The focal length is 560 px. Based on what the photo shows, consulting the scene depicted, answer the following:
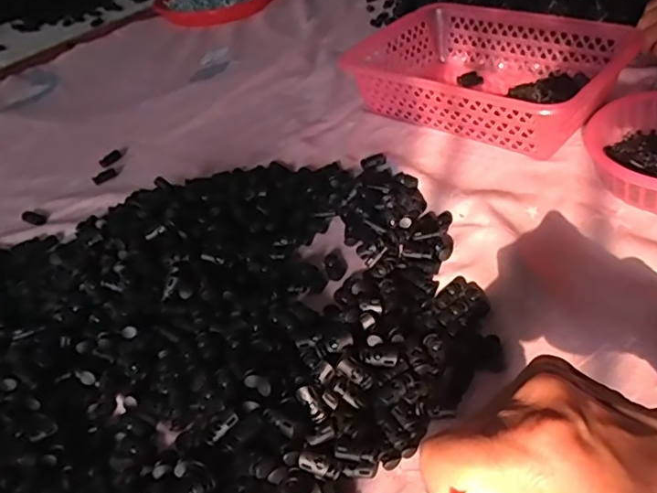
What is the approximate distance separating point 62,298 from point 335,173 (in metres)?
0.283

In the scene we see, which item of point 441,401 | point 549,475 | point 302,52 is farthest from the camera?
point 302,52

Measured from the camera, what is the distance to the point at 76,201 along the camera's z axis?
0.669 metres

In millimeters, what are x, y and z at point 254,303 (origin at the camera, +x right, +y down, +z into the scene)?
(-59, 47, 471)

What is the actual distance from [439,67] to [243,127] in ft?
0.898

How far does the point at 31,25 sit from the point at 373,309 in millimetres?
1073

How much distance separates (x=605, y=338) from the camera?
38.6cm

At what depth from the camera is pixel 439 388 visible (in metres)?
0.381

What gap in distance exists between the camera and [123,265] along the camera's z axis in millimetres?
489

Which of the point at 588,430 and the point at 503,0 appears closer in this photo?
the point at 588,430

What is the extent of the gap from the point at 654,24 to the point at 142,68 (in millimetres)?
724

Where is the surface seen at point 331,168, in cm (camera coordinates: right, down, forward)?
(0.5, -8.4, 61.4)

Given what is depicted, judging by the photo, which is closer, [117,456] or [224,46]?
[117,456]

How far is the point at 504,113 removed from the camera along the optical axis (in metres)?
0.541

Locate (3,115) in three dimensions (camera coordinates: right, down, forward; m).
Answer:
(-0.454, -0.184, 0.859)

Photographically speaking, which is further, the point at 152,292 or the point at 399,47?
the point at 399,47

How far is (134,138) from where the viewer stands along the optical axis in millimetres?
758

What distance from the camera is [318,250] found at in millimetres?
525

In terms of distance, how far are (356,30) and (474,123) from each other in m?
0.406

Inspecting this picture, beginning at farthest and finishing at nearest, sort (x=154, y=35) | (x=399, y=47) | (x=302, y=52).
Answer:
(x=154, y=35)
(x=302, y=52)
(x=399, y=47)

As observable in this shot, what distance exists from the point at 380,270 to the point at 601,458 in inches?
11.97

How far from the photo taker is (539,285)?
428mm

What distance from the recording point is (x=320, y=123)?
27.54 inches
